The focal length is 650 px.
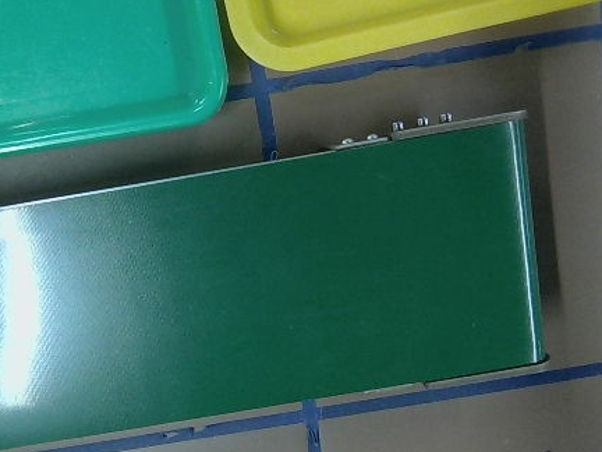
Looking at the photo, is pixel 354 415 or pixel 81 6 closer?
pixel 81 6

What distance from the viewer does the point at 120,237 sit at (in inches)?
14.91

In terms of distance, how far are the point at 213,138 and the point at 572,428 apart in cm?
34.2

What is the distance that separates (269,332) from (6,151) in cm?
20.5

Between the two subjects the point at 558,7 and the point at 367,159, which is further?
the point at 558,7

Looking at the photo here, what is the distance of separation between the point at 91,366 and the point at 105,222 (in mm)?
90

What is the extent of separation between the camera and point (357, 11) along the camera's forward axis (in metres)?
0.434

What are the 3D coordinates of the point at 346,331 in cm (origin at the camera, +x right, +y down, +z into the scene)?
(2.8, 6.4, 39.4)

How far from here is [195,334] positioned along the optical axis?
0.389 metres

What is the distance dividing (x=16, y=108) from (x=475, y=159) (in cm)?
29.9

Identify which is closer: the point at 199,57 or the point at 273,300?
the point at 273,300

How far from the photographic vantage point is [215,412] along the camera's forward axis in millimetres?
396

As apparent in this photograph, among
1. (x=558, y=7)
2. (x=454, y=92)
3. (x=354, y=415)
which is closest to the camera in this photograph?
(x=558, y=7)

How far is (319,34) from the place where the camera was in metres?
0.427

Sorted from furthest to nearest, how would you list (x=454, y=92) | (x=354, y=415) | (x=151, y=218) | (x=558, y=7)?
(x=354, y=415) > (x=454, y=92) > (x=558, y=7) > (x=151, y=218)

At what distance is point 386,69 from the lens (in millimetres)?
442

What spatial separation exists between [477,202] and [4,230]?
0.278 m

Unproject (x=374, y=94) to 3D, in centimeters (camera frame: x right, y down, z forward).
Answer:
(4.9, -8.8, 44.4)

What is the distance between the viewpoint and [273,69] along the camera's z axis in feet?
1.347

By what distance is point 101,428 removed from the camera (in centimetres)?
39.4

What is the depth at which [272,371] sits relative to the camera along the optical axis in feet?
1.295

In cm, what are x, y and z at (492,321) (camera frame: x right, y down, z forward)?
(11.6, 5.8, 39.7)

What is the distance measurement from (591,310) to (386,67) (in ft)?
0.752
